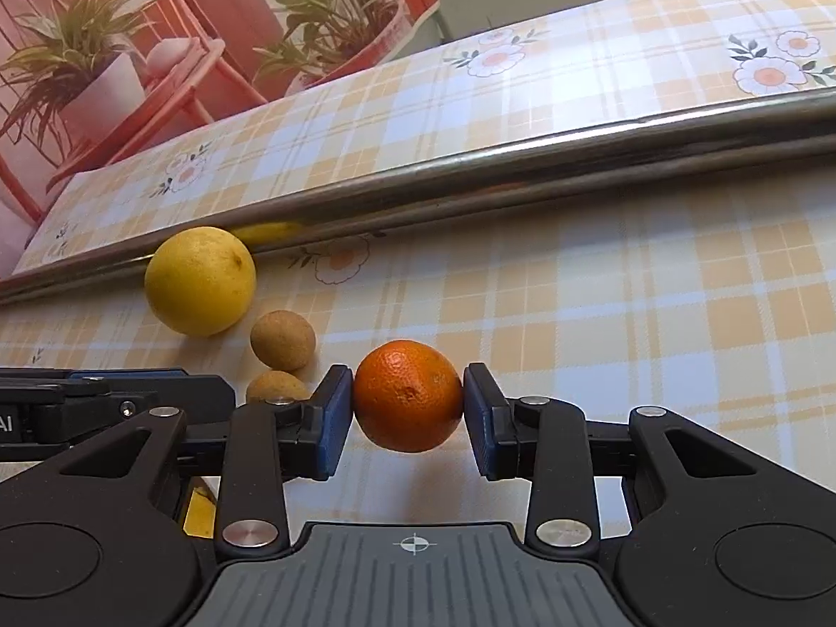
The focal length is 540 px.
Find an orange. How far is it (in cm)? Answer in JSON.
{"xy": [409, 405], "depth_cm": 12.9}
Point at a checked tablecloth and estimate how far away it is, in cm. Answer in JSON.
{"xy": [718, 324], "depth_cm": 16.0}
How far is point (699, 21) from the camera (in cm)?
26.5
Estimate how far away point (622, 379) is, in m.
0.17
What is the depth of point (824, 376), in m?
0.13
